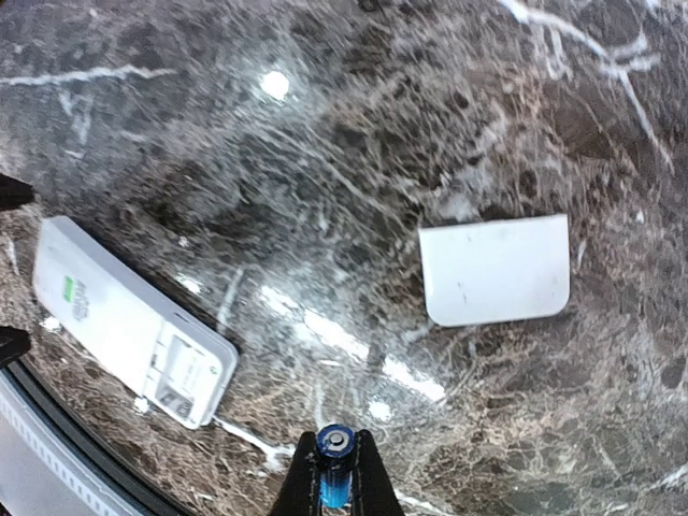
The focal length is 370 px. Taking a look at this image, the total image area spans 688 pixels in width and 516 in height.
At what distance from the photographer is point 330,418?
0.157m

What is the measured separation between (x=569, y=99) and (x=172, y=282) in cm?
18.7

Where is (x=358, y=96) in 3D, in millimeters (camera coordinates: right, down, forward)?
(9, -61, 129)

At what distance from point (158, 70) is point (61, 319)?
0.145 m

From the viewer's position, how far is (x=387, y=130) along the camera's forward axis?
129 mm

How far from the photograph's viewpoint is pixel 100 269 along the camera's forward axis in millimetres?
152

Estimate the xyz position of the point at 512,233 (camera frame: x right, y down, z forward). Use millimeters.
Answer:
(61, -8, 115)

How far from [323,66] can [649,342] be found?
180 millimetres

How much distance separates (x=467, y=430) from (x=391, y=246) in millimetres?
88

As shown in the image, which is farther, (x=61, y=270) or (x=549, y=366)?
(x=61, y=270)

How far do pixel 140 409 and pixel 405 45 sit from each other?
23.2 cm

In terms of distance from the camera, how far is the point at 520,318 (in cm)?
12.1

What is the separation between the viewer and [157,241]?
0.529ft

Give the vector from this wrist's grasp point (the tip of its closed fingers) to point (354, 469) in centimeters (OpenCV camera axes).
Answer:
(0.4, -0.3, -1.7)

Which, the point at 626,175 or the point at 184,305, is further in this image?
the point at 184,305

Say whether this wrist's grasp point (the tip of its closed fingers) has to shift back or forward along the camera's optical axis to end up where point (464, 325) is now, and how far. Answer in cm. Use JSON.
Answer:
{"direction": "forward", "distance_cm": 3.2}

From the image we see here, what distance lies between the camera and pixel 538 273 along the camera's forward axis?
4.54 inches

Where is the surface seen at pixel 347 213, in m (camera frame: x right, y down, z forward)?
(0.005, -0.017, 0.138)

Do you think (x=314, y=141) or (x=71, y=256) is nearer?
(x=314, y=141)

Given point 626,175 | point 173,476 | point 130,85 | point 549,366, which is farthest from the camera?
point 173,476

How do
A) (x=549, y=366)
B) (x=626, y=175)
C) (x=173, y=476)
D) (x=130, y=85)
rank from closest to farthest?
1. (x=626, y=175)
2. (x=549, y=366)
3. (x=130, y=85)
4. (x=173, y=476)

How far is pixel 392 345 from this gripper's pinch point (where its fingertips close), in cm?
5.8

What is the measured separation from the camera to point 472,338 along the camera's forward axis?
5.32 inches

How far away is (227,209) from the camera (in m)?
0.150

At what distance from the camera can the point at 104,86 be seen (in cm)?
15.5

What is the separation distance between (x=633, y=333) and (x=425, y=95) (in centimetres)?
13.1

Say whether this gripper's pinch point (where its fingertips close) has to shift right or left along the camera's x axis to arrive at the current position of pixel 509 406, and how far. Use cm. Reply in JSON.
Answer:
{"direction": "right", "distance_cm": 7.4}
